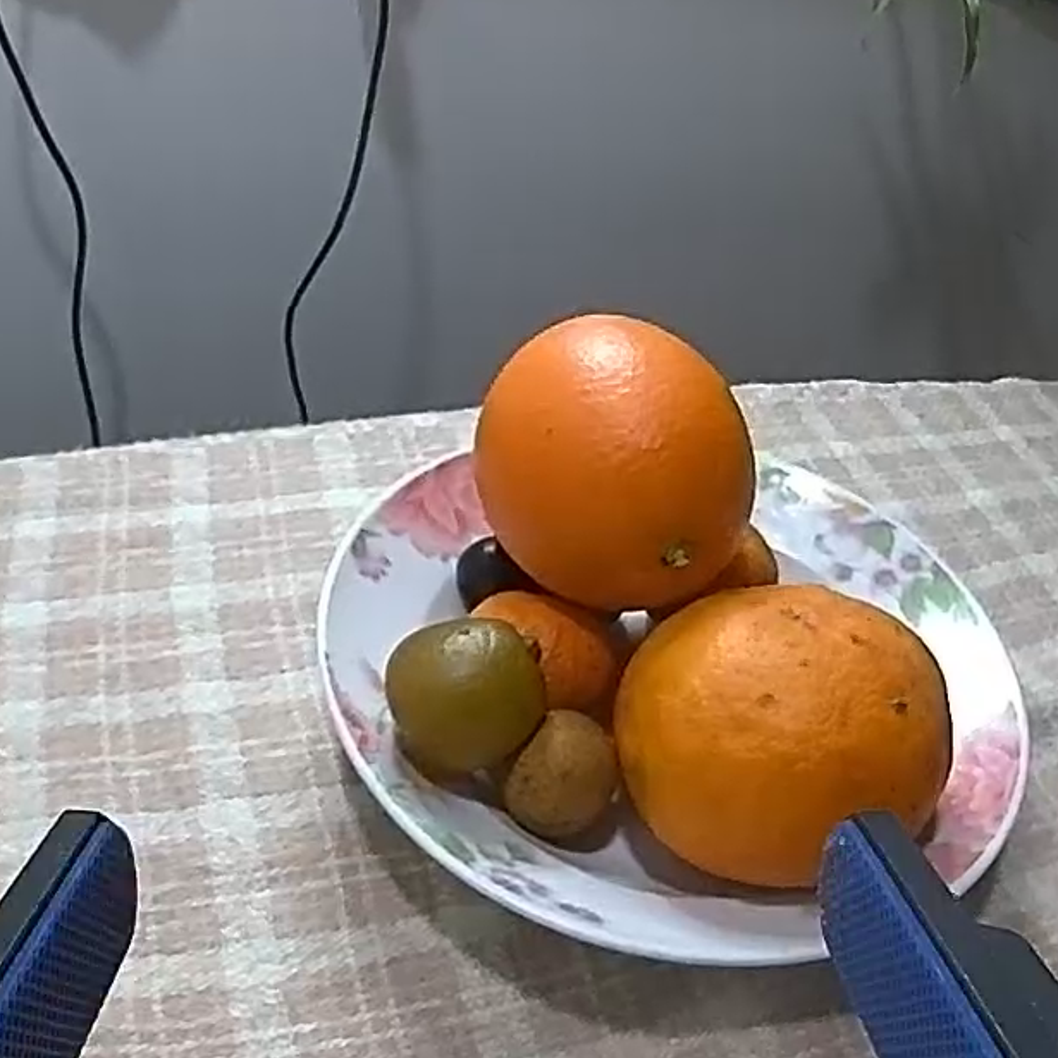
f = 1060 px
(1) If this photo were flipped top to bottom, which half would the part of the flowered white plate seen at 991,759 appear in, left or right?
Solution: Right
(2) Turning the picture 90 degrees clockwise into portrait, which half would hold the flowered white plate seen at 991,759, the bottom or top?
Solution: Bottom
